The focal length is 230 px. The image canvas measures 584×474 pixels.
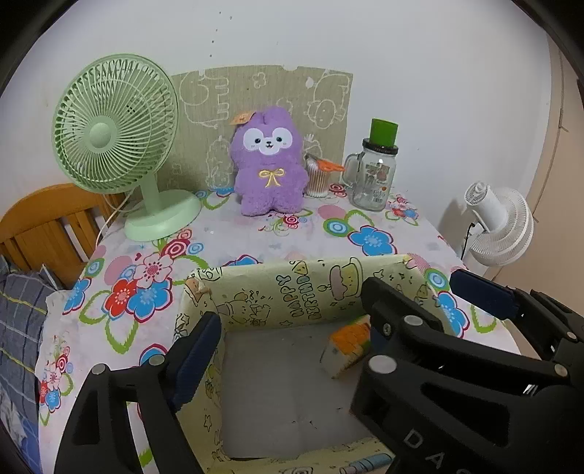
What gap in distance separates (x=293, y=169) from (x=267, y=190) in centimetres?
6.2

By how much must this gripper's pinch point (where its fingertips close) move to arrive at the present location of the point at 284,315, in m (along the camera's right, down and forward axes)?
(-0.009, 0.022, 0.074)

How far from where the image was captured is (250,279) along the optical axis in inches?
6.73

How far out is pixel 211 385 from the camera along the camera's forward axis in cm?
14.2

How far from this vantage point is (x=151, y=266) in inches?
11.77

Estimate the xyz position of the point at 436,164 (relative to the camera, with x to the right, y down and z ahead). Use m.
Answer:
(0.430, -0.274, 0.541)

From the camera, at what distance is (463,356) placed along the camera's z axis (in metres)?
0.049

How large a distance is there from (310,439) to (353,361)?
0.083m

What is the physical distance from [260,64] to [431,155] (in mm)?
518

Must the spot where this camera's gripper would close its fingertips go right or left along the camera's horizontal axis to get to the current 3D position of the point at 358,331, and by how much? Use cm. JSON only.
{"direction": "right", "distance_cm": 5.2}

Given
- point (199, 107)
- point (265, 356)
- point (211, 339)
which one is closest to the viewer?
point (211, 339)

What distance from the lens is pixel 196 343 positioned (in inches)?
3.35

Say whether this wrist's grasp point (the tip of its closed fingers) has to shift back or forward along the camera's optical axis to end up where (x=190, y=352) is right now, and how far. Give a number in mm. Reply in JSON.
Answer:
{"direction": "back", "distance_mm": 52}

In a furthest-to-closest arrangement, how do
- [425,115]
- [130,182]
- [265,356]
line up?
[425,115]
[130,182]
[265,356]

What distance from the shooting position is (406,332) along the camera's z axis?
0.065 m

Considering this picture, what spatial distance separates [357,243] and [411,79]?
45.4cm

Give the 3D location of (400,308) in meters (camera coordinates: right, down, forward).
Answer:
(0.044, 0.022, 0.085)

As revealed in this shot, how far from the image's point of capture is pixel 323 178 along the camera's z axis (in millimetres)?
445

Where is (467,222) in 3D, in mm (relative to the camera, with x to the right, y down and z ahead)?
(726, -136, 728)

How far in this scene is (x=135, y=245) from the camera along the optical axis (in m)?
0.333

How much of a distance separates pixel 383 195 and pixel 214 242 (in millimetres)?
330

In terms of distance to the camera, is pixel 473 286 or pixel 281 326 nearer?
pixel 473 286

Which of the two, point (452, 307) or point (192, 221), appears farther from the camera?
point (192, 221)

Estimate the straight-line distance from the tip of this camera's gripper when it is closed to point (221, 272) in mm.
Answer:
69

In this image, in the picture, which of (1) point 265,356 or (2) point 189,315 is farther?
(1) point 265,356

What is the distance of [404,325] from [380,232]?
1.137 ft

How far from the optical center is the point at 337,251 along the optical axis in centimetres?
34.3
